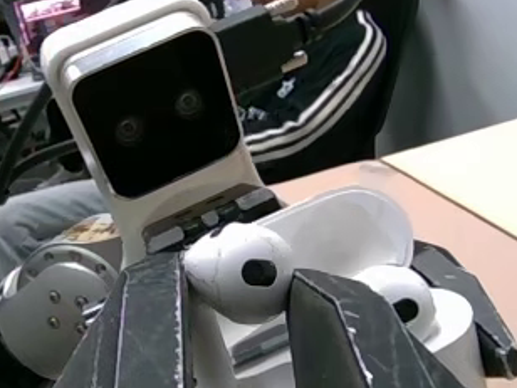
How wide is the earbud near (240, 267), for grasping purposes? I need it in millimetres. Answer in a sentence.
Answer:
Measured across, the earbud near (240, 267) comes to 16 mm.
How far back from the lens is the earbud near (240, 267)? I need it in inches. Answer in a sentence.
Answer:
The camera sees the earbud near (240, 267) at a depth of 3.8 in.
